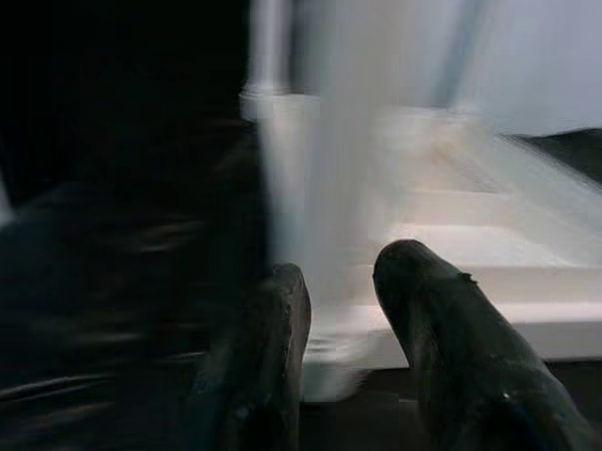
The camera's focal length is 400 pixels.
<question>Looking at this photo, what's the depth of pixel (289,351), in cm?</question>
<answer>7.1 cm</answer>
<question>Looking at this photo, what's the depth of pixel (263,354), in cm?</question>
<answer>6.4 cm</answer>
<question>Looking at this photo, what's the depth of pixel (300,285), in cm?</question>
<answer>9.4 cm</answer>
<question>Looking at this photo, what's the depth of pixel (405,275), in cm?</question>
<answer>8.4 cm</answer>
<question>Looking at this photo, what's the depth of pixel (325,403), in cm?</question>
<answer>18.7 cm</answer>
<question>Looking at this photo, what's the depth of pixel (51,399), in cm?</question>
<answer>19.7 cm</answer>
